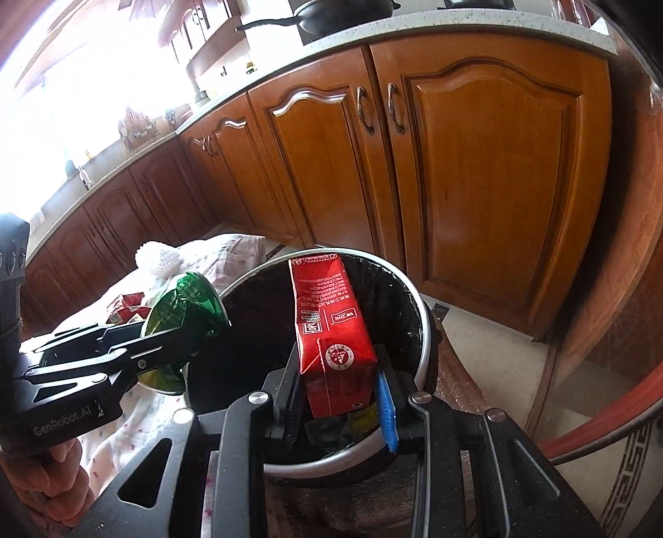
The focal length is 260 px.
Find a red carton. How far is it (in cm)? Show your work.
Pixel: (327, 326)
Edges: (298, 339), (366, 329)
Apparent size = √((366 − 298)² + (339 − 329)²) = 69 px
Real size ≈ 2.9 cm
Depth = focal length × real size ÷ apparent size = 260 × 2.9 ÷ 69 = 10.9 cm
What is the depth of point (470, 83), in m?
0.278
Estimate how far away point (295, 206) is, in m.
0.857
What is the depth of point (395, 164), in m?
0.505
